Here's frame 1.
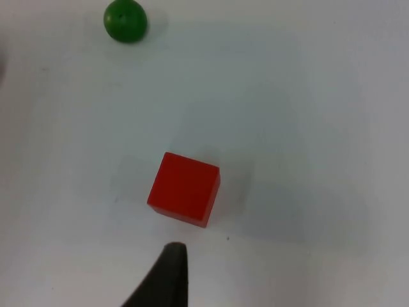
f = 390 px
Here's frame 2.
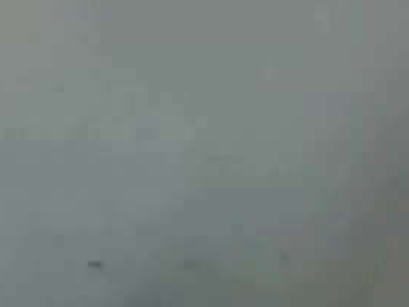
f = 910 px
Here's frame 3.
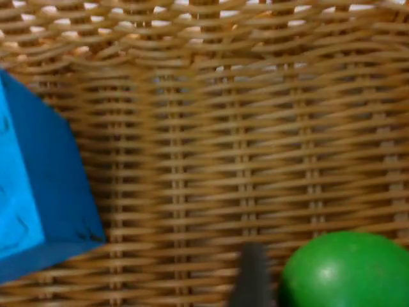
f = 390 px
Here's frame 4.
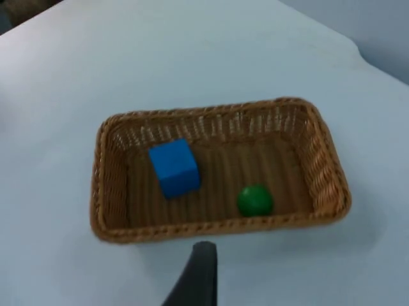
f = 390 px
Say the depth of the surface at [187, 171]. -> 0.472 m
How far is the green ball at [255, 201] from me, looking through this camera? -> 0.461 m
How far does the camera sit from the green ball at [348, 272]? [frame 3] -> 0.108 m
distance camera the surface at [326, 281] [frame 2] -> 0.138 m
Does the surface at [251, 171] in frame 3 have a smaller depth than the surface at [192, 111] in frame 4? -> Yep
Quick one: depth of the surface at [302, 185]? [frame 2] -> 0.141 m
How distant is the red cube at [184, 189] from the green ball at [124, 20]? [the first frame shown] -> 0.199 m
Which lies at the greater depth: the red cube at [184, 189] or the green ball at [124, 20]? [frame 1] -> The green ball
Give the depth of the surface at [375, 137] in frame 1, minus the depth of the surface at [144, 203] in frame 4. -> -0.130 m
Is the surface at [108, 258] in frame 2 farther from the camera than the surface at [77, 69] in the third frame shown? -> Nope
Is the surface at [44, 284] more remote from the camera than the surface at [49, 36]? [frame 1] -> Nope
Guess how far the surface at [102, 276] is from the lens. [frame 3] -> 0.142 m
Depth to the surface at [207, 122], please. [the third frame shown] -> 0.155 m
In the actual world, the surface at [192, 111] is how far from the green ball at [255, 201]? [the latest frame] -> 0.155 m
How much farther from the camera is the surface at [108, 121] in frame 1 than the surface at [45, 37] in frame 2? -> 0.262 m
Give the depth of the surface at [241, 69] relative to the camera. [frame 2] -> 0.144 m
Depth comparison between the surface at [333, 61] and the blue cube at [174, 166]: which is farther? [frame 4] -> The surface at [333, 61]
